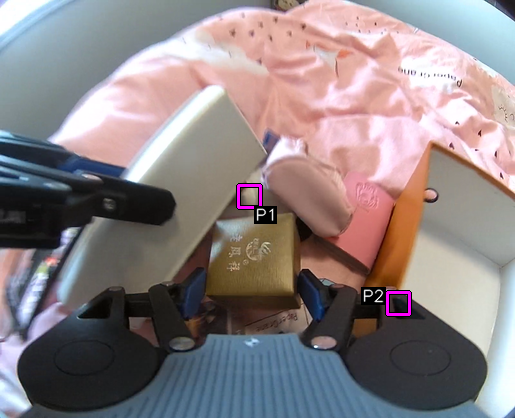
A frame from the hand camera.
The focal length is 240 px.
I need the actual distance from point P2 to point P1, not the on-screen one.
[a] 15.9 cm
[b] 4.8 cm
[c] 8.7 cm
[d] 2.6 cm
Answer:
a
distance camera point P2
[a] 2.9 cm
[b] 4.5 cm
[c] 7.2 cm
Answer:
c
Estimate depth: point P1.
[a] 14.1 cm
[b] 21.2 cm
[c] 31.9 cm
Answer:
b
